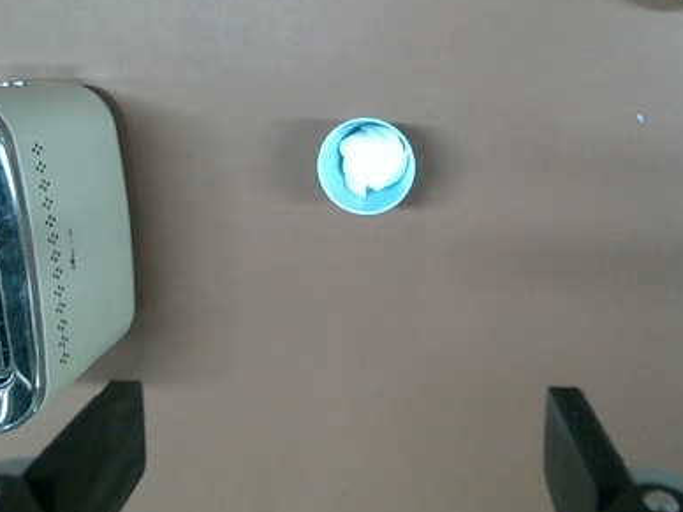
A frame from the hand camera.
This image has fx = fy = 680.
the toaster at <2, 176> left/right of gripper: left
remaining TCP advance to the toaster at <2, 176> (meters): 0.295
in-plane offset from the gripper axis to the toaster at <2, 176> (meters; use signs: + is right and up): -0.250, 0.029
